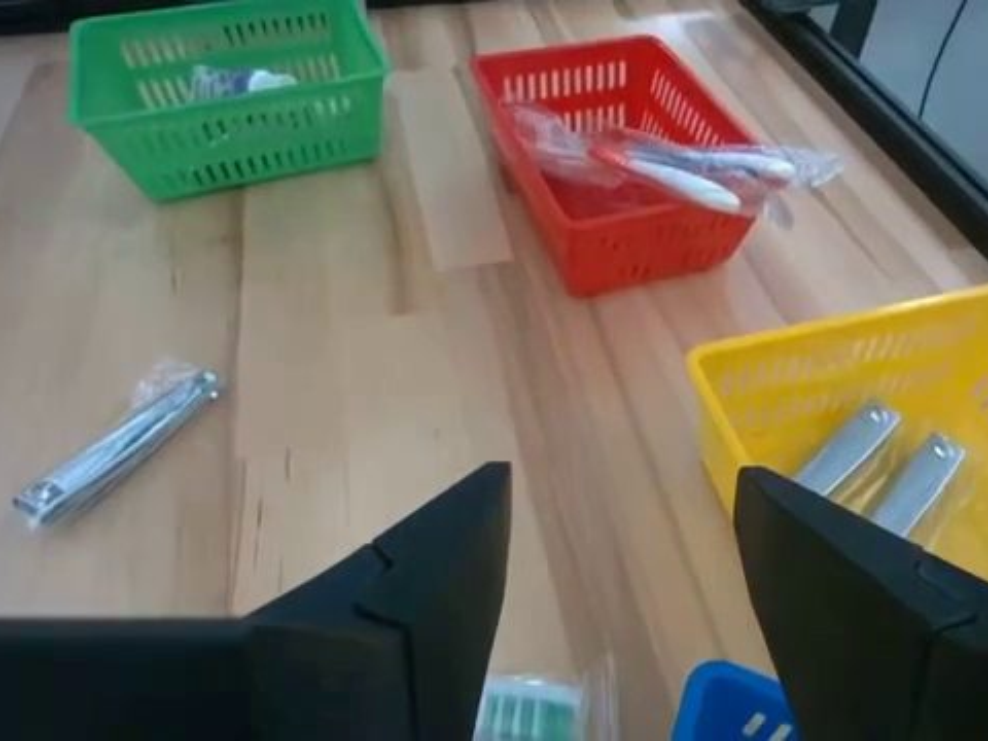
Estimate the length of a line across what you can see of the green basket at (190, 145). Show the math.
Actual span ≈ 14.7 cm
Edge pixels: (68, 115), (383, 79)
Span in the image = sqrt((383 - 68)^2 + (115 - 79)^2) = 317 px
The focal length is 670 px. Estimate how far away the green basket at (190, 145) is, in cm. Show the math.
Distance from the camera = focal length * actual span / span in the image = 670 * 14.7 / 317 = 31.1 cm
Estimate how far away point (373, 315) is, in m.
0.316
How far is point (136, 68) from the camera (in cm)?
38.8
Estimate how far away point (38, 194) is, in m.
0.361
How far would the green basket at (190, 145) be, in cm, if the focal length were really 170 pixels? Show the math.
Distance from the camera = focal length * actual span / span in the image = 170 * 14.7 / 317 = 7.9 cm
